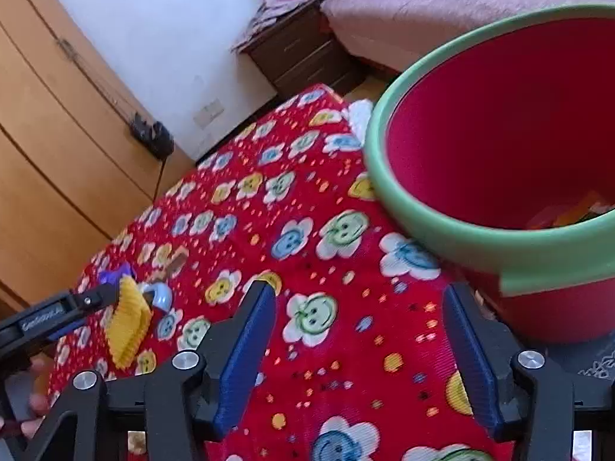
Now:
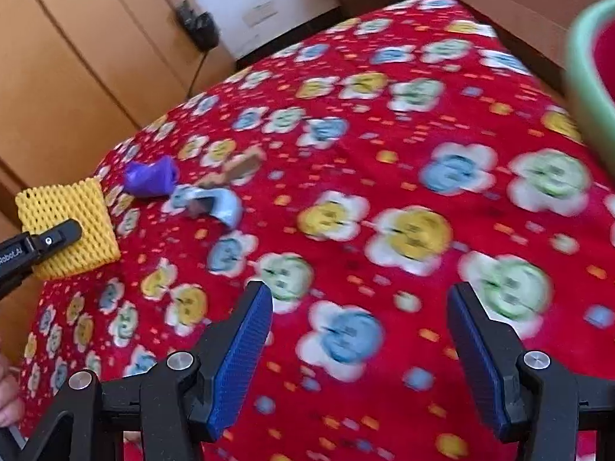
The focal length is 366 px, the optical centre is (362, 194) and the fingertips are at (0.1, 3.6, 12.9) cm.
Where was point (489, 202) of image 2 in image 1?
[303, 259]
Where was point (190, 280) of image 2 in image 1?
[147, 347]
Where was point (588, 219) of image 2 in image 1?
[360, 256]
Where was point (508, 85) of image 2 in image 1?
[333, 165]
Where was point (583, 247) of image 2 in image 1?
[359, 277]
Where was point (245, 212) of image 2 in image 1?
[176, 295]
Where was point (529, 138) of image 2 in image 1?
[335, 205]
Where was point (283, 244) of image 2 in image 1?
[196, 311]
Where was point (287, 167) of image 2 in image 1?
[201, 258]
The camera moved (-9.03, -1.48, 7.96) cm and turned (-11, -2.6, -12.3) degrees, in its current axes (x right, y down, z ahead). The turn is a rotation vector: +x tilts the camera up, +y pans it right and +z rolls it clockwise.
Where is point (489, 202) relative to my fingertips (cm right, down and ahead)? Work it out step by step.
Match in image 1: (303, 259)
Lens distortion: small
Without the rotation = (303, 259) rotated by (11, 2.6, 12.3) degrees = (316, 176)
Parallax in x = 316 - 489 = -173 px
Pixels from centre = 316 - 362 = -46 px
Depth = (focal length · move right - pixels from centre · move ahead) / parallax = (366 · (-9.03) - (-46) · 7.96) / (-173) = (-3304.98 - (-366.16)) / (-173) = -2938.82 / (-173) = 17.0 cm
Right of the camera ≈ 6.1 cm
Down from the camera ≈ 0.4 cm
Offset = (right, down, depth) - fingertips = (6.1, 0.4, 17.0) - (0.1, 3.6, 12.9) = (6.0, -3.2, 4.1) cm
Between the fingers? no
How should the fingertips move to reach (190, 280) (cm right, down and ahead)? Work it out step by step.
Match in image 1: (147, 347)
Lens distortion: too large to triangulate
Estimated depth ≈ 22.0 cm
Right of the camera ≈ -11.4 cm
Down from the camera ≈ 5.7 cm
Offset = (right, down, depth) - fingertips = (-11.4, 5.7, 22.0) - (0.1, 3.6, 12.9) = (-11.5, 2.1, 9.1) cm
Between the fingers? no
